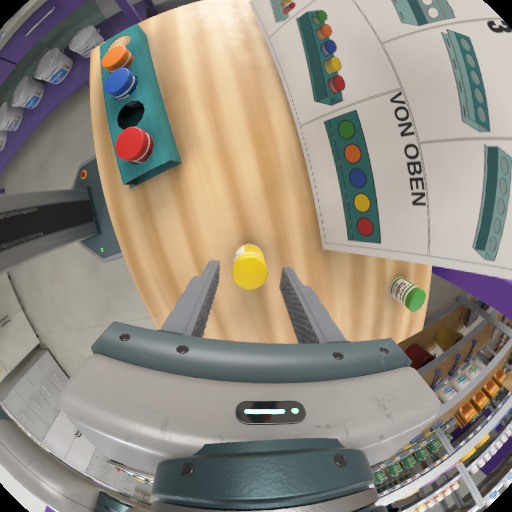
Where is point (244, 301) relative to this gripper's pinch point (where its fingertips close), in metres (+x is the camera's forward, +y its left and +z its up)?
(0.077, 0.010, -0.045)

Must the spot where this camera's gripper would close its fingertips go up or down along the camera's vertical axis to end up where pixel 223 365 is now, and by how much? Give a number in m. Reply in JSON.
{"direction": "down", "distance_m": 0.017}

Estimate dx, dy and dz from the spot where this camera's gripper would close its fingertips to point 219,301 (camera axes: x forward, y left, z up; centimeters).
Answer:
(7.5, 4.6, -4.5)

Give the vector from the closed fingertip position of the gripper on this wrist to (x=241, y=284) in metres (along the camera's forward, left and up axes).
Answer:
(0.006, 0.009, -0.011)

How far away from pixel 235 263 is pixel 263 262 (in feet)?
0.09

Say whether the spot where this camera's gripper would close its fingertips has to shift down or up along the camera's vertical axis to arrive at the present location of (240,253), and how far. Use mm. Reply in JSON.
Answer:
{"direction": "up", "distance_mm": 22}

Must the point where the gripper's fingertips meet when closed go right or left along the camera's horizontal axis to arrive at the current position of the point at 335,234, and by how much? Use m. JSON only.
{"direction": "right", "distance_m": 0.101}

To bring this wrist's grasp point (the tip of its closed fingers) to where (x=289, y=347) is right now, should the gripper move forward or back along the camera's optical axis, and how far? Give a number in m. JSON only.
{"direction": "back", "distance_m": 0.134}

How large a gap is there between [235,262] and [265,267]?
3.1 cm

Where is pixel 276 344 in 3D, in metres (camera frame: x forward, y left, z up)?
(0.075, -0.008, -0.034)

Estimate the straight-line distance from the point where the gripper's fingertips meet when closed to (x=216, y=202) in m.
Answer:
0.10

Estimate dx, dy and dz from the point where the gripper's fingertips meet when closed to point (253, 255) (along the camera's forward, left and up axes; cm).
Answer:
(0.3, -0.3, 1.9)

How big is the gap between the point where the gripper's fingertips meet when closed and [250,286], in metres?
0.01

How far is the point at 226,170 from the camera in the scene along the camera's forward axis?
23.4 centimetres

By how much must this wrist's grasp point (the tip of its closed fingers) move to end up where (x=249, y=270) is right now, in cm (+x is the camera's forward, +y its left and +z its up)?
(0.2, 0.1, 0.4)

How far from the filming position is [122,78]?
0.447 ft

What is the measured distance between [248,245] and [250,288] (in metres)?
0.06

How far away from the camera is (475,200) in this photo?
3.52 inches

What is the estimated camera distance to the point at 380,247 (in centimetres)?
18.8

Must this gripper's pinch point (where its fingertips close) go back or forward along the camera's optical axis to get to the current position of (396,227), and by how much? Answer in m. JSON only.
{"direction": "back", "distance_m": 0.043}
